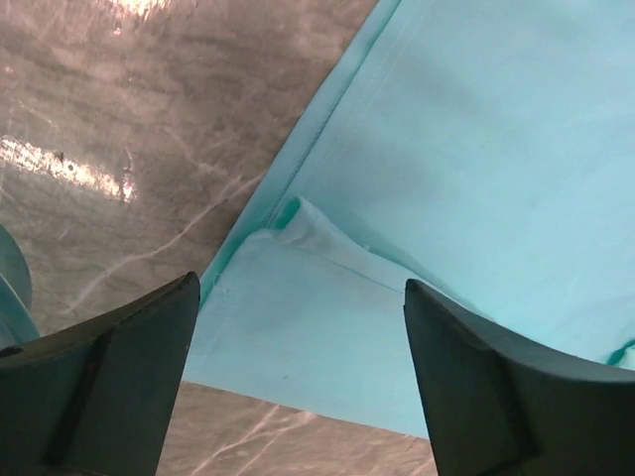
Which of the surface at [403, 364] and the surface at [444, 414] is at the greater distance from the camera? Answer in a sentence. The surface at [403, 364] is more distant.
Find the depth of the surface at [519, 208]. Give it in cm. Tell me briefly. 24.5 cm, roughly.
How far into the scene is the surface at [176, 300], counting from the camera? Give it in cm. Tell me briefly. Somewhere near 12.6 cm.
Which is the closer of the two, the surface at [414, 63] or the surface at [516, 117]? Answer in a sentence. The surface at [414, 63] is closest.
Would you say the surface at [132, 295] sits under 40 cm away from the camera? yes
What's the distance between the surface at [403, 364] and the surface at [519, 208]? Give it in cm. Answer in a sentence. My estimate is 13.2 cm.
